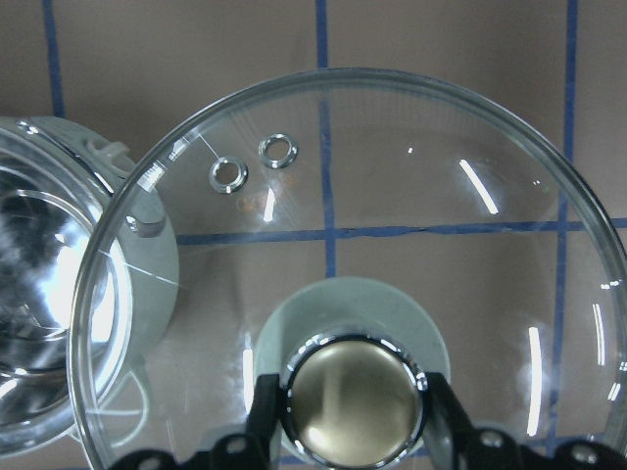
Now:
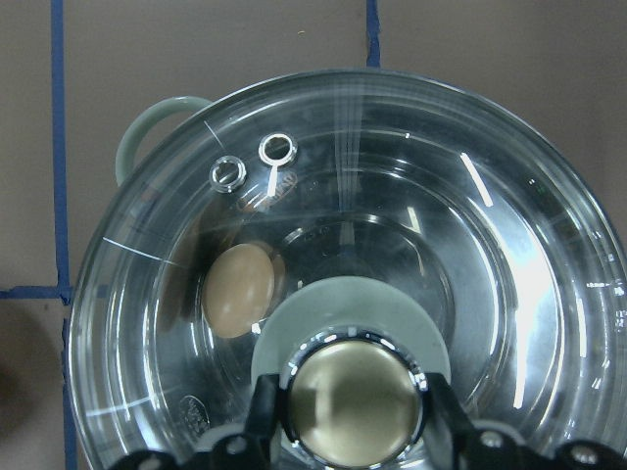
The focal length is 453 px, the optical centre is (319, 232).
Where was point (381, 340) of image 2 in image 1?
moved
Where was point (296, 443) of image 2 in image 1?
moved
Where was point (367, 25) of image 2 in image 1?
[46, 29]
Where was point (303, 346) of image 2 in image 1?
moved
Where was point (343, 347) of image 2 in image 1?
moved
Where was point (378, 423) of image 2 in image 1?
moved
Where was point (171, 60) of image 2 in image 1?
out of view
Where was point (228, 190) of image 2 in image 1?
moved
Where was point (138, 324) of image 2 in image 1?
out of view
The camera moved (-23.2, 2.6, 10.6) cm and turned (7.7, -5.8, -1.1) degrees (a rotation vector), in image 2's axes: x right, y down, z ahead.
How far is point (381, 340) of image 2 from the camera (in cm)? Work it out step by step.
Match in image 1: it moved, so can't triangulate
Depth by eye ≈ 13.7 cm
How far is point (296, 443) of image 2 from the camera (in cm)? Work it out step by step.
Match in image 1: it moved, so can't triangulate
Depth by eye ≈ 13.6 cm
